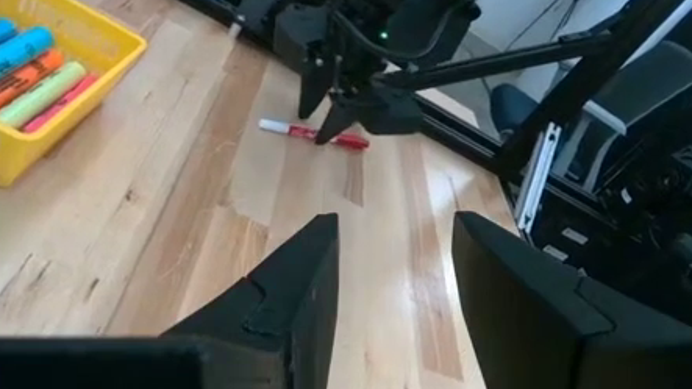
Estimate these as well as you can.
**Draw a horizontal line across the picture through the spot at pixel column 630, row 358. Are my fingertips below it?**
no

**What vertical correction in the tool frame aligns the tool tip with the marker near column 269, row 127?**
0.093 metres down

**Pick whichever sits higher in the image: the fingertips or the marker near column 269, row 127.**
the marker near column 269, row 127

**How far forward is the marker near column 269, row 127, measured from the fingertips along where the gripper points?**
about 0.378 metres

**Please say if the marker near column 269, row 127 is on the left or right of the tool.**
left

